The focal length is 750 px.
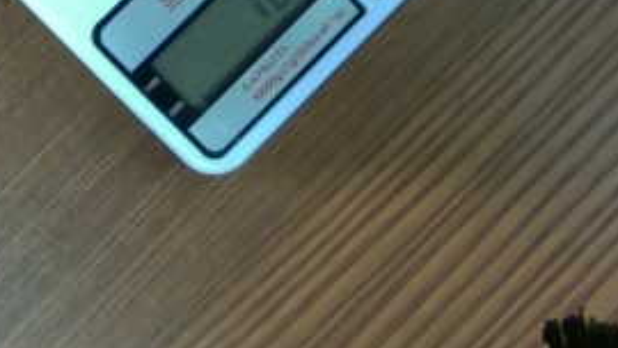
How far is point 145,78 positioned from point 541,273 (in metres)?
0.16

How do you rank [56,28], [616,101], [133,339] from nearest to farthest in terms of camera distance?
[56,28] → [133,339] → [616,101]

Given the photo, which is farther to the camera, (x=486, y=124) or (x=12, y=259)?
(x=486, y=124)

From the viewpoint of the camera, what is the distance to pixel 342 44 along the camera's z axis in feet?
0.77

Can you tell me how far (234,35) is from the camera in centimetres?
22.2

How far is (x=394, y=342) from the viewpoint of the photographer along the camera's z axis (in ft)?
0.89

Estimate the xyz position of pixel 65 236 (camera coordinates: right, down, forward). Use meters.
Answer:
(-0.079, 0.020, 0.237)

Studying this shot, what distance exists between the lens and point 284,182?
25.2cm

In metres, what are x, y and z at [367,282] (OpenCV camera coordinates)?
(0.019, 0.037, 0.265)

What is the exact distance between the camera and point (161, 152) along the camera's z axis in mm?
241

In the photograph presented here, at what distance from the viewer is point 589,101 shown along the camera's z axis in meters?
0.28

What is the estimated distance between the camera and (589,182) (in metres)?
0.28

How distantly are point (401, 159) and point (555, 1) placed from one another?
7.8 cm

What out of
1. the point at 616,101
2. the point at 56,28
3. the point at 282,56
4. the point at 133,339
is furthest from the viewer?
the point at 616,101

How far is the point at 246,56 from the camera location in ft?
0.74

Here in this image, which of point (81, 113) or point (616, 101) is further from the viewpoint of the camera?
point (616, 101)

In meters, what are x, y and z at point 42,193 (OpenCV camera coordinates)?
(-0.086, 0.006, 0.233)

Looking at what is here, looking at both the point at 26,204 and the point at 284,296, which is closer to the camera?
the point at 26,204

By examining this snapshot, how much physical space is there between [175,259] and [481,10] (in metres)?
0.14

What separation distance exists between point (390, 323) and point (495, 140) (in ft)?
0.24

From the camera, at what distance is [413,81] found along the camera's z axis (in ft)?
0.85

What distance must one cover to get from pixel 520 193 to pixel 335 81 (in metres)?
0.08

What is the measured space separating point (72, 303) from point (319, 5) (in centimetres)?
12.5
